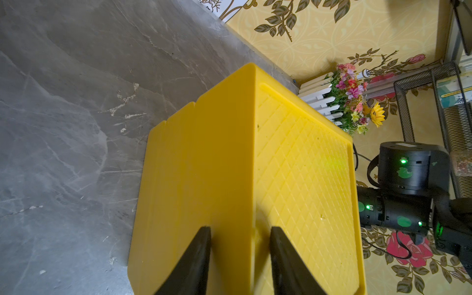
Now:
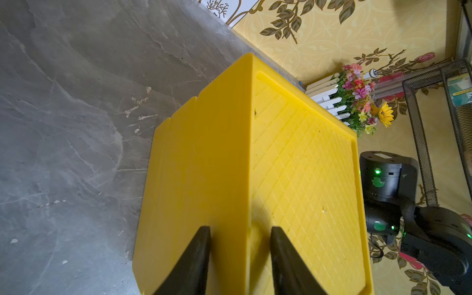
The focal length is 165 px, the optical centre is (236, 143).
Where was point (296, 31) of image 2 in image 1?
[290, 28]
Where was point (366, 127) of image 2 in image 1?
[358, 126]
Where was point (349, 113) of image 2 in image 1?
[342, 113]
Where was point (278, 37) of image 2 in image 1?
[272, 35]
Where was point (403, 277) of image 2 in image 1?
[390, 272]
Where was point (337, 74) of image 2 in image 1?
[331, 74]
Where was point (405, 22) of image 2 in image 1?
[398, 23]
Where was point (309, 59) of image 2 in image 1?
[304, 57]
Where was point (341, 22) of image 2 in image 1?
[336, 21]
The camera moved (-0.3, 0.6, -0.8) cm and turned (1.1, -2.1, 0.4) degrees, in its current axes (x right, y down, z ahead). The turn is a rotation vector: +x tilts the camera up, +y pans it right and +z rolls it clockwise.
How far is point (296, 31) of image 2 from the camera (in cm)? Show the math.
Match in image 1: (290, 28)
Lens distortion: small, but non-square pixels can throw off triangulation
Estimated depth ≈ 44.0 cm
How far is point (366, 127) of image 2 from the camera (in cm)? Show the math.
Match in image 1: (358, 126)
Lens distortion: small
With the camera's turn undone = (358, 126) rotated by (-1.1, 2.1, -0.4) degrees = (367, 128)
Parallax in x = 367 - 366 = 1 px, too small to triangulate
Estimated depth ≈ 52.3 cm
